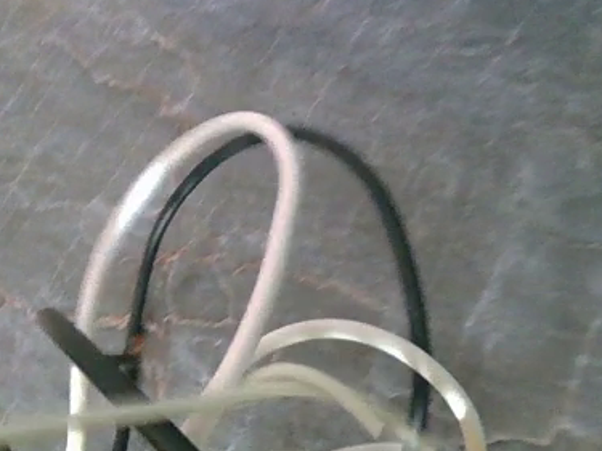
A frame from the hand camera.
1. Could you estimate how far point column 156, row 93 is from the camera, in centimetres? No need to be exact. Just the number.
20
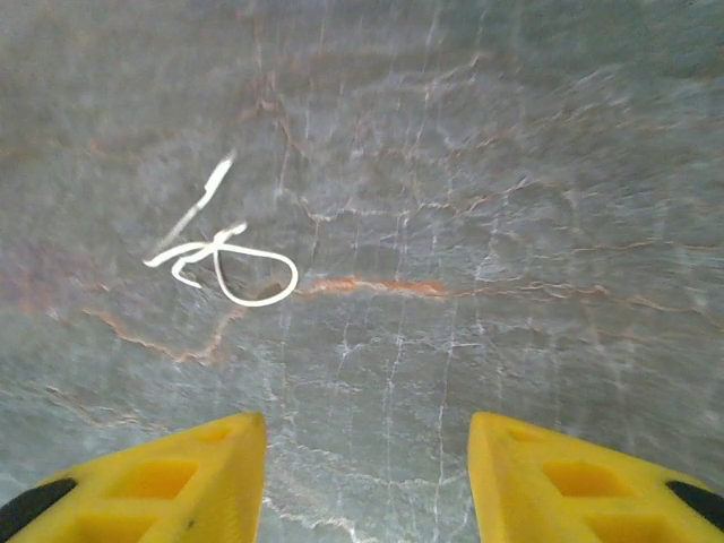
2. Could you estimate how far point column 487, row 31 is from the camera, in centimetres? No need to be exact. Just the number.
18
